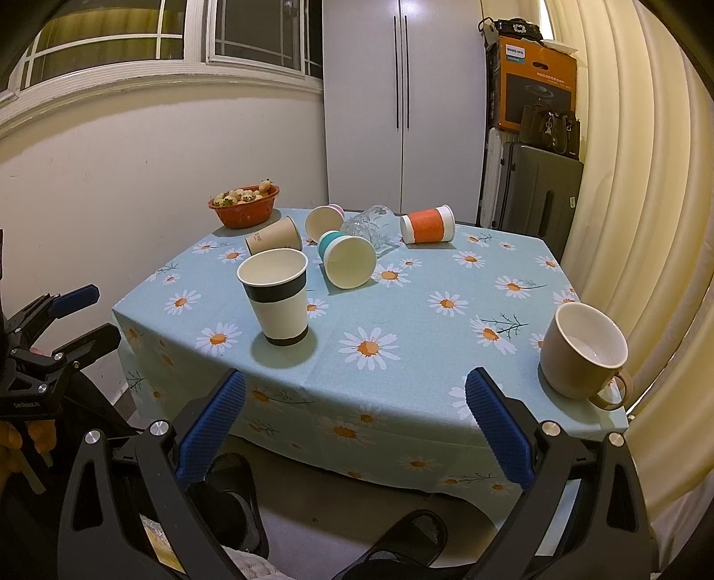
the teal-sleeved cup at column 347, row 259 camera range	37 centimetres
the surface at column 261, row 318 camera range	28 centimetres
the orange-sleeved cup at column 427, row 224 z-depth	47 centimetres
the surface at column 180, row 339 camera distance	31 centimetres
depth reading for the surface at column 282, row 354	29 centimetres
